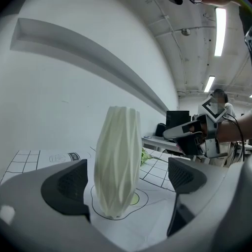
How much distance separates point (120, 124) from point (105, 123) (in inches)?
0.88

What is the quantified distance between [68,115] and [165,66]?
224.5 cm

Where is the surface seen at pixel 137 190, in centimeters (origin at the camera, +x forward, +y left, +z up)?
(17.3, -3.0, -18.5)

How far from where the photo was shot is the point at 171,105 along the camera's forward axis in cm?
213.9

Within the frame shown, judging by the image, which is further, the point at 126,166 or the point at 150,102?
the point at 150,102

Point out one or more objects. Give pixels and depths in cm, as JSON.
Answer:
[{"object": "vase", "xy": [117, 162], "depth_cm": 7.9}]

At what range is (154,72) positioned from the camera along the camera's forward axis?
3.209 ft

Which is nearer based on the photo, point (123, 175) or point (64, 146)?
point (123, 175)

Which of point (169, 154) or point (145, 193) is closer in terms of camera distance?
point (145, 193)

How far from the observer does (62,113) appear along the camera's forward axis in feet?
1.348

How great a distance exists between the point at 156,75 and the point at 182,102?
379.4 centimetres

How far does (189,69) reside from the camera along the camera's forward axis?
1.768 meters

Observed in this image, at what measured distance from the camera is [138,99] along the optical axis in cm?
100.1

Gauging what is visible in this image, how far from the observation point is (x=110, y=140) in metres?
0.084

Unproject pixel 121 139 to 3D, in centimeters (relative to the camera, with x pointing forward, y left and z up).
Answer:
(8.3, 0.5, -1.5)

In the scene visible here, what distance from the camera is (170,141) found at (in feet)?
3.341

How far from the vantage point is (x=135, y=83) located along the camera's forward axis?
87.3cm

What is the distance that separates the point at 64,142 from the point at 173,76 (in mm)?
3596
